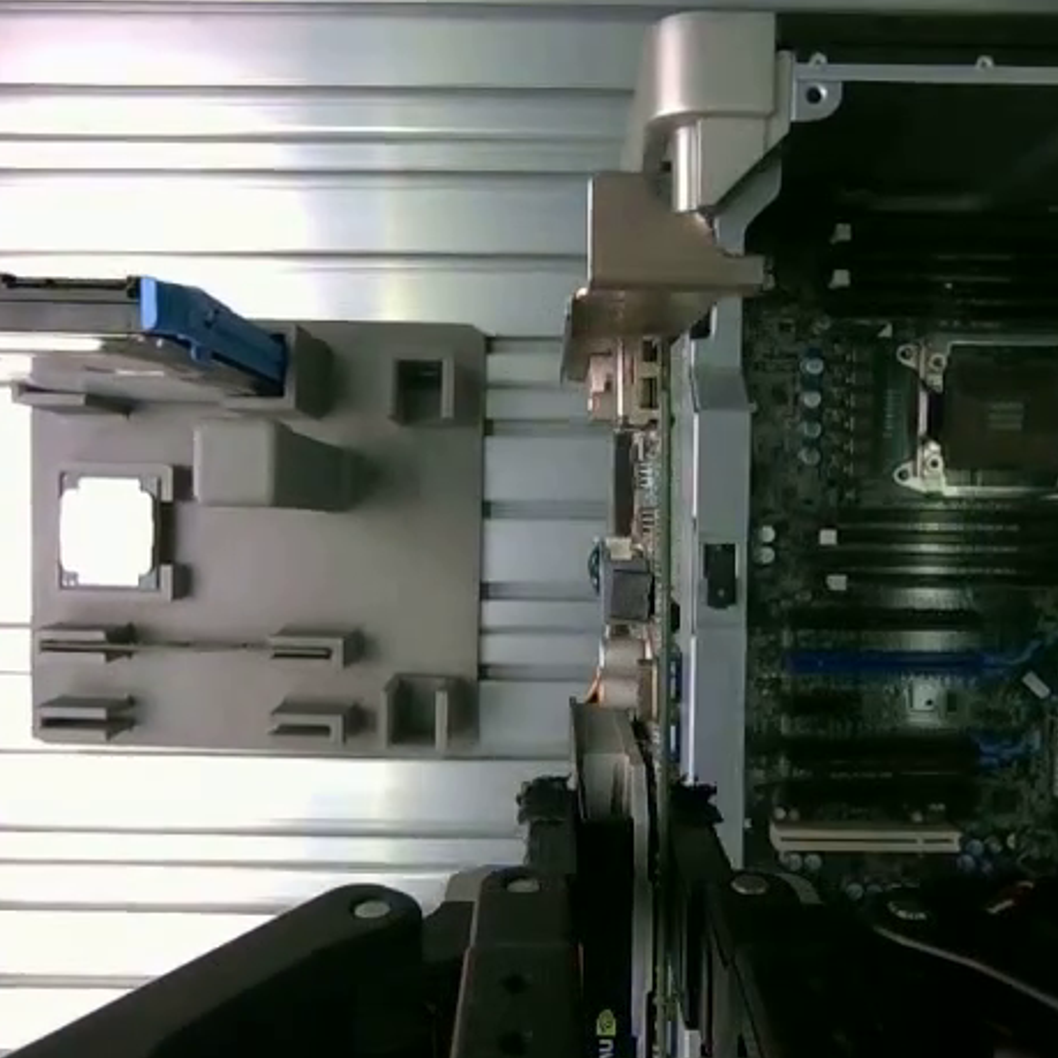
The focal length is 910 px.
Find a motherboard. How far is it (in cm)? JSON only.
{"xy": [1026, 505], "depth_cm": 42.3}
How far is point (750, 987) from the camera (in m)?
0.087
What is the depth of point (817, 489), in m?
0.424
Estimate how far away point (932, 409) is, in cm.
42.0
